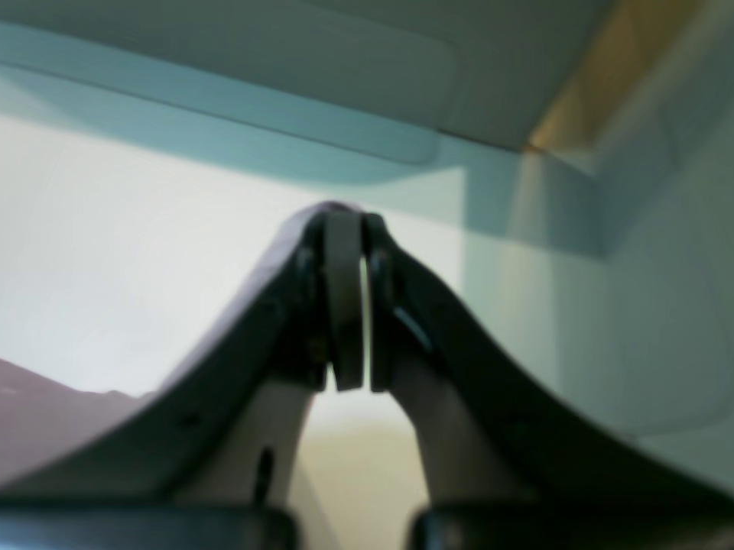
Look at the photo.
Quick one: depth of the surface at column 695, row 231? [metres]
0.348 metres.
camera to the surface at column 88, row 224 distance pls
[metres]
I'd estimate 0.336 metres.
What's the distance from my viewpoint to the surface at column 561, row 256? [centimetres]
43.0 centimetres from the camera.
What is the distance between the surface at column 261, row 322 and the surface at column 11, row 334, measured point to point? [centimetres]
Roughly 30.6 centimetres in a straight line.
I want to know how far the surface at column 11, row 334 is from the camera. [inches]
It's roughly 11.2 inches from the lens.
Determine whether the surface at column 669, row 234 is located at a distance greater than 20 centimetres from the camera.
yes
